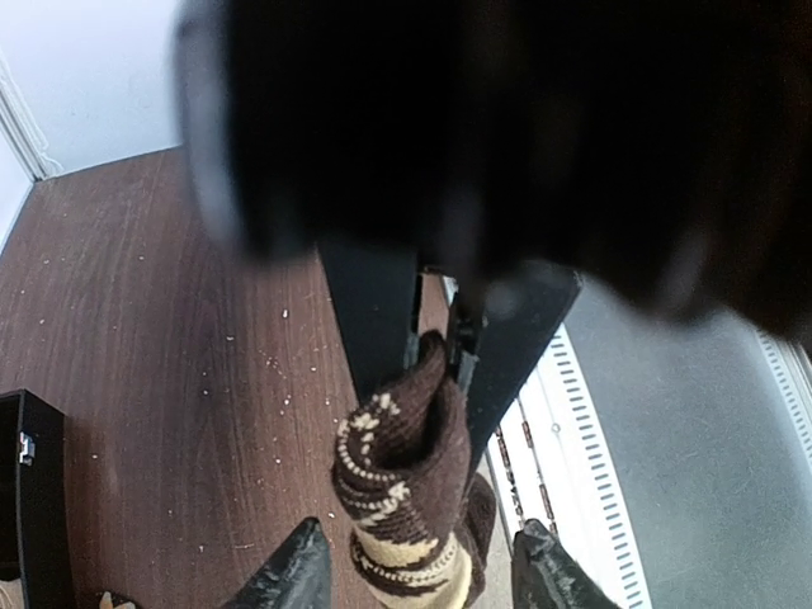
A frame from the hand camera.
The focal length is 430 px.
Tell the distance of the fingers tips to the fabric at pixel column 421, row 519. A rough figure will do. 2 centimeters
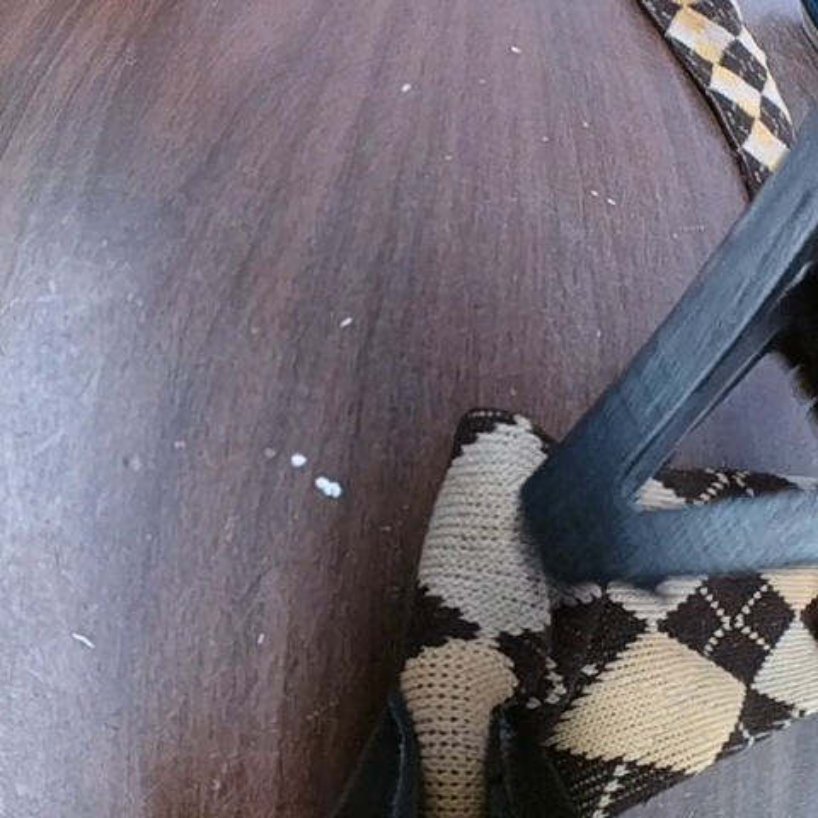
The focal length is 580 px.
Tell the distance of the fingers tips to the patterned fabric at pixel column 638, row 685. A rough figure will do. 4 centimeters
